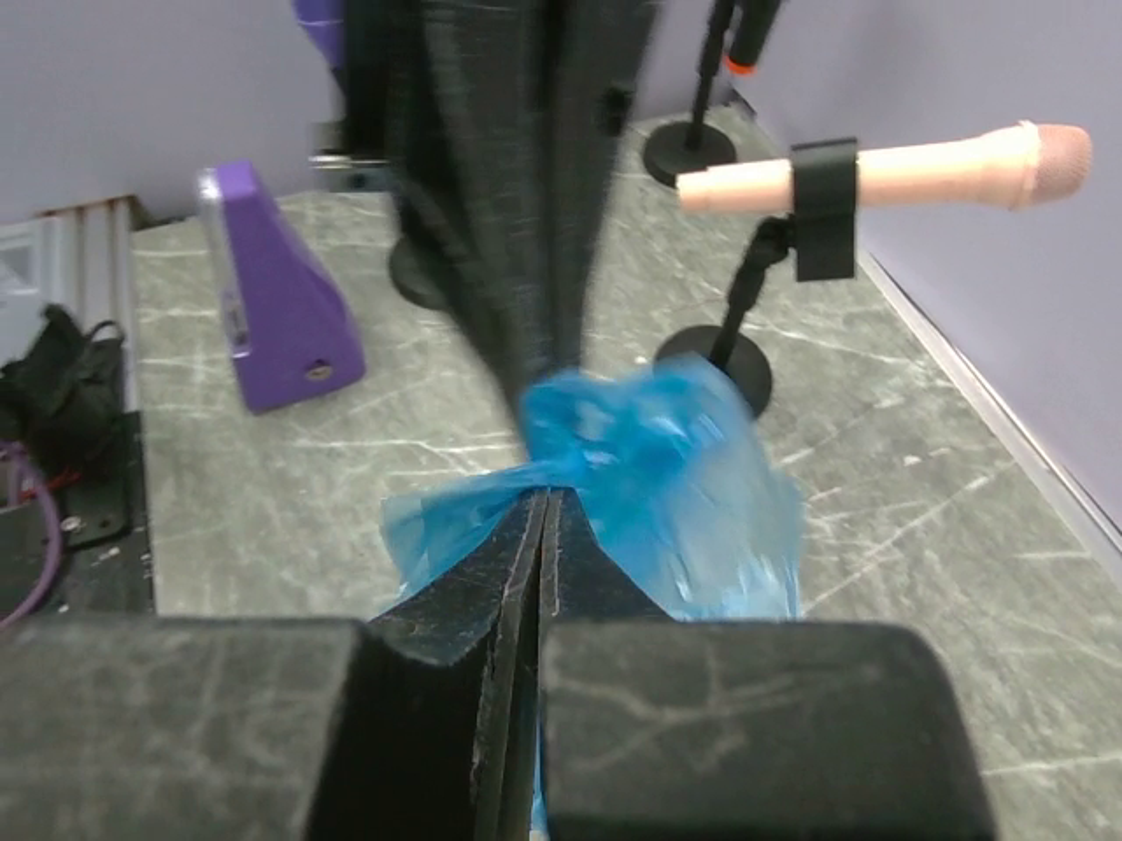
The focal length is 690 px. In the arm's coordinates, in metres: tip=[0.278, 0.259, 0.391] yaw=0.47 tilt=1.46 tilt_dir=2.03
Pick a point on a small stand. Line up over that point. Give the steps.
Small stand: pixel (819, 226)
Going straight down, the gripper lands at: (540, 753)
Gap right in the picture ≈ 0.172 m
Gap up in the picture ≈ 0.285 m
Picture right, in the arm's axes = (cos(yaw), sin(yaw)) = (cos(0.47), sin(0.47)) = (0.892, 0.453)
Picture up, in the arm's axes = (-sin(yaw), cos(yaw)) = (-0.453, 0.892)
Move = gap right × picture right + gap up × picture up = 0.172 × (0.892, 0.453) + 0.285 × (-0.453, 0.892) = (0.024, 0.332) m
Goal = tip + move = (0.278, 0.259) + (0.024, 0.332) = (0.302, 0.591) m
Distance to move = √(0.024² + 0.332²) = 0.333 m
Lined up already (within 0.02 m)? 0.333 ≥ 0.02, so no
